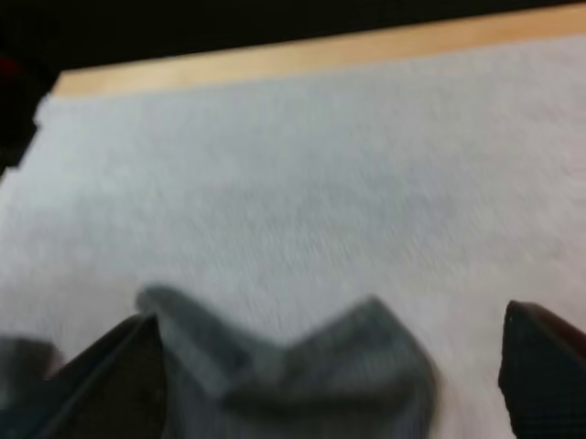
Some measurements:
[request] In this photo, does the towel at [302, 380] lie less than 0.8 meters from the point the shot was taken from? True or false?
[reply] True.
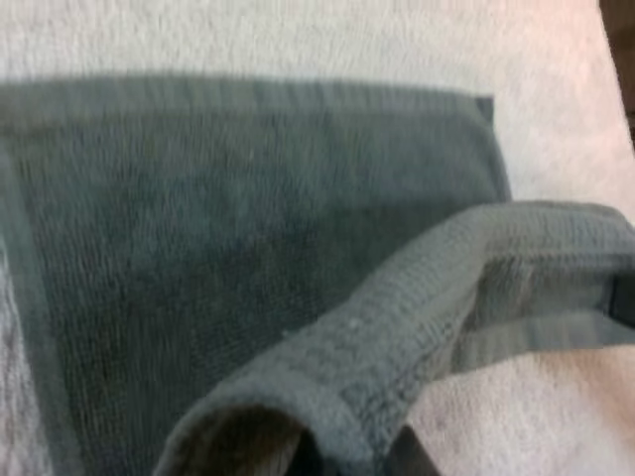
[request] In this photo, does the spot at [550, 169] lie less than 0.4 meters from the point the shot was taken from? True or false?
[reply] True.
